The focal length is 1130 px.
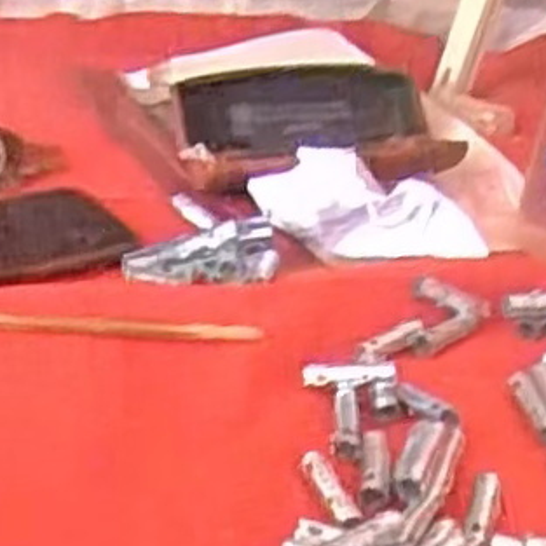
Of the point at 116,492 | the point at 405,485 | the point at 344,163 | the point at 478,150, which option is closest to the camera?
the point at 405,485

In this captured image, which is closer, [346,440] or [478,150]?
[346,440]

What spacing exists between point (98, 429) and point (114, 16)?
1.310 feet

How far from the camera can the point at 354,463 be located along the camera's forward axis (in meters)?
0.443

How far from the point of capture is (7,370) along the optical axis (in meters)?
0.471

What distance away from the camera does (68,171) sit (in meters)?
0.654

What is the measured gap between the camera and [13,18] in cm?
76.0

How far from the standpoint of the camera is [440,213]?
0.579 metres

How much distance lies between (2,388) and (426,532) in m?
0.185

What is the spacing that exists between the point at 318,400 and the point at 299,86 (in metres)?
0.295

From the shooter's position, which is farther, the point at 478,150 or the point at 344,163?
the point at 478,150

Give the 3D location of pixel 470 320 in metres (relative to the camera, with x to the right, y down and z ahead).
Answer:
(0.095, 0.023, 0.546)

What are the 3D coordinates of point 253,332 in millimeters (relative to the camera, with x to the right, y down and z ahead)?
(-8, 26, 492)

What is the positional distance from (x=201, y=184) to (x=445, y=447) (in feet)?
0.833

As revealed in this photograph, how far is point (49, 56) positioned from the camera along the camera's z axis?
2.521ft

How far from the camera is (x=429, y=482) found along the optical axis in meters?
0.422

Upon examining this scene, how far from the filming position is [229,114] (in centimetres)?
71.1

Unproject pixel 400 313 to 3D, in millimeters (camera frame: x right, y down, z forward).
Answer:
(60, 19, 533)

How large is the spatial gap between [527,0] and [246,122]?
0.329 metres

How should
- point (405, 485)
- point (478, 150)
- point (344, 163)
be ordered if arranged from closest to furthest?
point (405, 485) → point (344, 163) → point (478, 150)

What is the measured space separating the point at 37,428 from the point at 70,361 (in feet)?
0.102

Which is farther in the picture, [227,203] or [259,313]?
[227,203]

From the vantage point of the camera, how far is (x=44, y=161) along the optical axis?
2.153 ft
